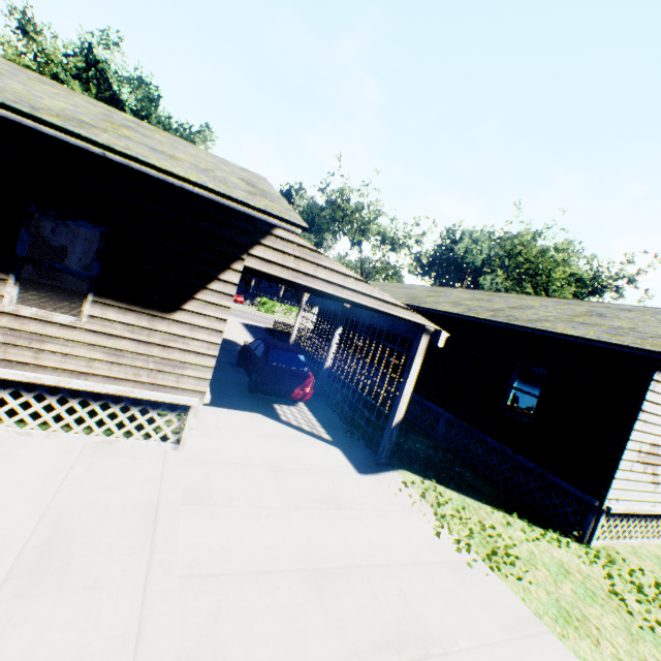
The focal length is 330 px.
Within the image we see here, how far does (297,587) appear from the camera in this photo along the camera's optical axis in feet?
13.5

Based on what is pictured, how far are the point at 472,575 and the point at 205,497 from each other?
4473mm

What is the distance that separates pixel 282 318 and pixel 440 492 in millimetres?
36194

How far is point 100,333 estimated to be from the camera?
5.39 m

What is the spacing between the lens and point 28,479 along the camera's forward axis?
4.48m

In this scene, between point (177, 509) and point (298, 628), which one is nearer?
point (298, 628)

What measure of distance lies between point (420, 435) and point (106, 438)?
9.55 meters

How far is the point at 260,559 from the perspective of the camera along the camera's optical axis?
4367mm

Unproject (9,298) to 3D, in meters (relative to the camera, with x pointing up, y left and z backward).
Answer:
(0.47, 4.74, -4.88)

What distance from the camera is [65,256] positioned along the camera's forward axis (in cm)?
1304

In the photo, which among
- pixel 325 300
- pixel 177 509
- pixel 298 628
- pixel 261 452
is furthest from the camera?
pixel 325 300

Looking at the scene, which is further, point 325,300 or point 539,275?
point 539,275

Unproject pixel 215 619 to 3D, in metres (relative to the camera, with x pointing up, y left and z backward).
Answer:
(-3.00, 1.20, -3.44)

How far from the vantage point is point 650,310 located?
36.0 feet

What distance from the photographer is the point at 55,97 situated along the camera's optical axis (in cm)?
583

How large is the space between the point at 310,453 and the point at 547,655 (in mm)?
4985

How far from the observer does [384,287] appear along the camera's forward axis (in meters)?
21.6

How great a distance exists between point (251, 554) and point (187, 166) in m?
5.77

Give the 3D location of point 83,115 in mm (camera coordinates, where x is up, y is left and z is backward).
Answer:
(3492, 4011, -5359)

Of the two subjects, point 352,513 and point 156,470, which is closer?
point 156,470

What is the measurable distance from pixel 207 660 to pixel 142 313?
4642mm

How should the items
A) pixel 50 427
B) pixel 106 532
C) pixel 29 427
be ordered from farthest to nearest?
pixel 50 427, pixel 29 427, pixel 106 532

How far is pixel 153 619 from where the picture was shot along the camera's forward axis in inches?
128
